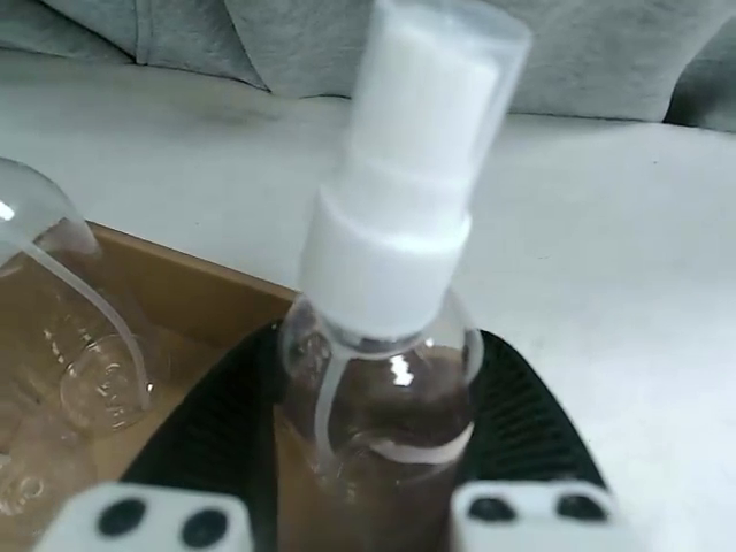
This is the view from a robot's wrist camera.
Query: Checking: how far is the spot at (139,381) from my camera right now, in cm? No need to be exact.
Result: 19cm.
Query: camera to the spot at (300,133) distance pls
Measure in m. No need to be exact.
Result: 0.28m.
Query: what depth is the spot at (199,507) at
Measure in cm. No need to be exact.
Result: 7cm.
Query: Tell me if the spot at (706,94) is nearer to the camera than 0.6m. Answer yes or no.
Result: Yes.
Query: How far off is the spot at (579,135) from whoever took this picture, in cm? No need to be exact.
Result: 28cm.
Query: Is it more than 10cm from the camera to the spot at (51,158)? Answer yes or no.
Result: Yes.
